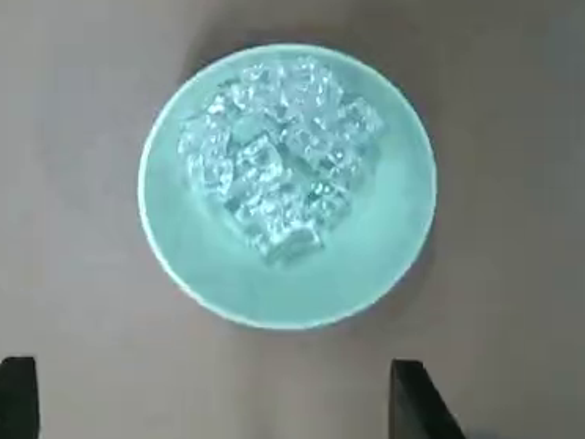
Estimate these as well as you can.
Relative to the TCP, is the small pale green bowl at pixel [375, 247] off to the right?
Yes.
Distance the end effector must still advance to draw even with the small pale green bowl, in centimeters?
14.9
